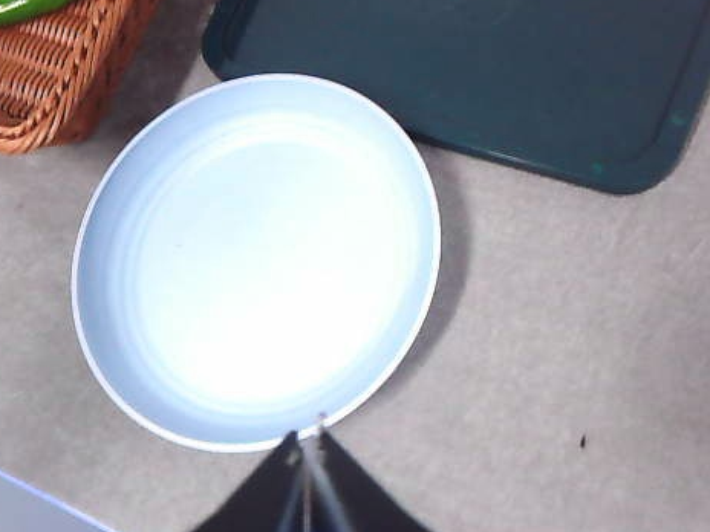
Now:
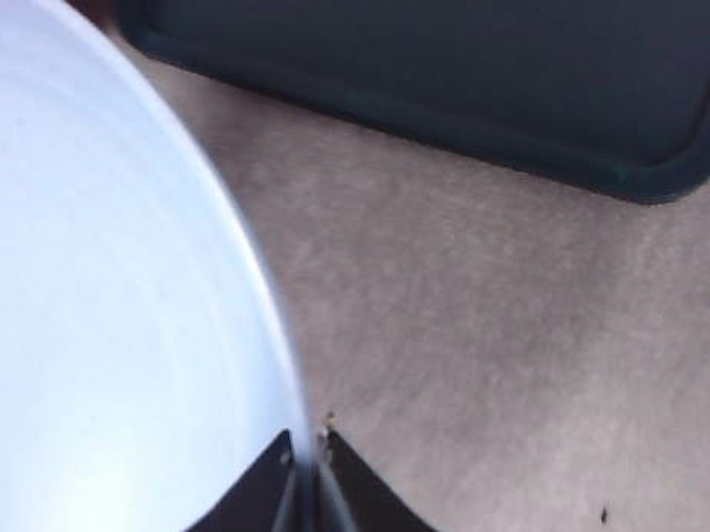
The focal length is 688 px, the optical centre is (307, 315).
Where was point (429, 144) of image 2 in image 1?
[447, 148]
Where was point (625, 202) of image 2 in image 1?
[601, 194]
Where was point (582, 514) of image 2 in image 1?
[565, 440]
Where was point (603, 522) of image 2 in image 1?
[583, 447]
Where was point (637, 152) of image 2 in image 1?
[611, 155]
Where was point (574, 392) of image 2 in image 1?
[560, 340]
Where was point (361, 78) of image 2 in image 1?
[395, 98]
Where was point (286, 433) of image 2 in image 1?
on the gripper
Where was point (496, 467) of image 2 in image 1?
[494, 402]
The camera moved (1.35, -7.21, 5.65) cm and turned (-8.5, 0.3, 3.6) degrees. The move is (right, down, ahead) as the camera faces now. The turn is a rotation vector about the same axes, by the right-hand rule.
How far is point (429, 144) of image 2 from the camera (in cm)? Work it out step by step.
In image 1: (447, 148)
Lens distortion: small
Without the rotation = (447, 148) rotated by (8.5, -0.3, -3.6) degrees = (436, 26)
Parallax in y = 26 − 144 = -118 px
Pixels from centre = 26 − 315 = -289 px
Depth = (focal length × move down − pixels from centre × move ahead) / parallax = (688 × (-7.21) − (-289) × 5.65) / (-118) = (-4960.48 − (-1632.85)) / (-118) = -3327.63 / (-118) = 28.2 cm
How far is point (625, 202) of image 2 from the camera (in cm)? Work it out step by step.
In image 1: (601, 194)
Lens distortion: small
Without the rotation = (601, 194) rotated by (8.5, -0.3, -3.6) degrees = (597, 66)
Parallax in y = 66 − 202 = -136 px
Pixels from centre = 66 − 315 = -249 px
Depth = (focal length × move down − pixels from centre × move ahead) / parallax = (688 × (-7.21) − (-249) × 5.65) / (-136) = (-4960.48 − (-1406.85)) / (-136) = -3553.63 / (-136) = 26.1 cm
